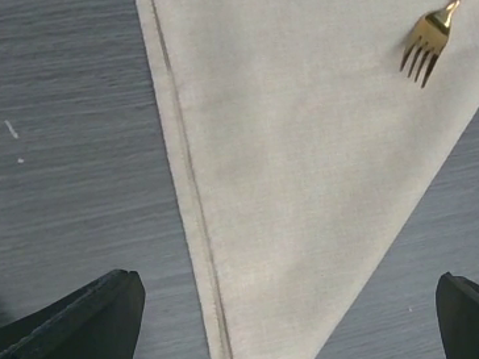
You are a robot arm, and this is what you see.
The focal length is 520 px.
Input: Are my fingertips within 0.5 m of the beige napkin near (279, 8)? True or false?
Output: true
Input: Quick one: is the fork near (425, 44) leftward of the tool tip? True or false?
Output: false
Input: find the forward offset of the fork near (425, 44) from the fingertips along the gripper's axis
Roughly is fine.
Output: 22 cm
